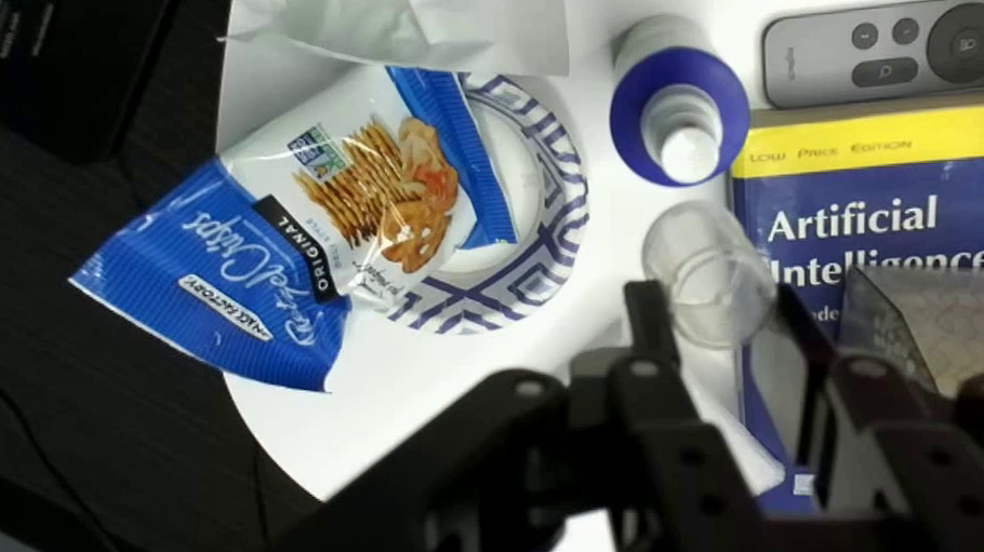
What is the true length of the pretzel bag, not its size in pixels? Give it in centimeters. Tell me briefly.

17.7 cm, roughly.

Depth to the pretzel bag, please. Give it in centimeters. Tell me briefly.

Close to 37.4 cm.

